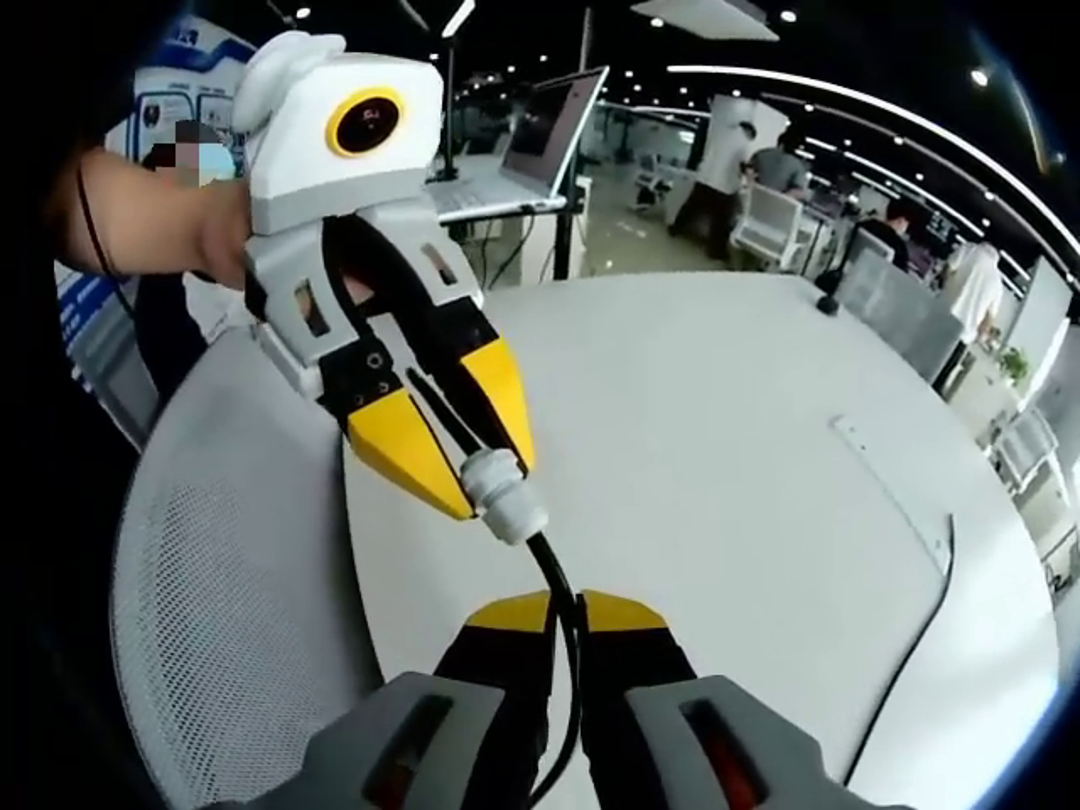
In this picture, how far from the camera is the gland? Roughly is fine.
0.11m
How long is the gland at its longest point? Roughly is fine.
0.03m
